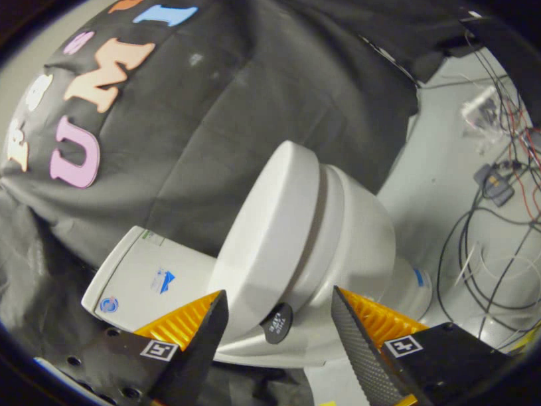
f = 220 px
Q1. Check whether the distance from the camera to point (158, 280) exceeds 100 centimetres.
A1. no

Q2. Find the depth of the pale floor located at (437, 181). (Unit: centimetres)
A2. ~49.5 centimetres

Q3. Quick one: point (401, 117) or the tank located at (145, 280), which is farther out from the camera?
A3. point (401, 117)

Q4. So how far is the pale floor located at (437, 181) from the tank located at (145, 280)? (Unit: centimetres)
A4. ~84.1 centimetres

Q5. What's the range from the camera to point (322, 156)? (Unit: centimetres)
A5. ~72.2 centimetres

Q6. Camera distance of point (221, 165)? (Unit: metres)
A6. ~0.711 metres

